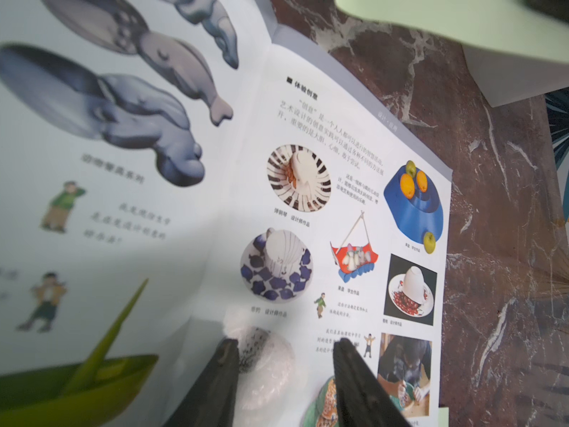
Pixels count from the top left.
Passing an item from the spot of the pale green sticky note seen at (500, 25) to the spot of the booklet seen at (189, 191), which image direction does it move: right or left?
left

If this image had been mistakenly mirrored left-to-right, on which side of the pale green sticky note seen at (500, 25) would the booklet seen at (189, 191) appear, right or left?
right

Treated as a south-up map, would the booklet seen at (189, 191) lie to the north of the pale green sticky note seen at (500, 25)?
yes

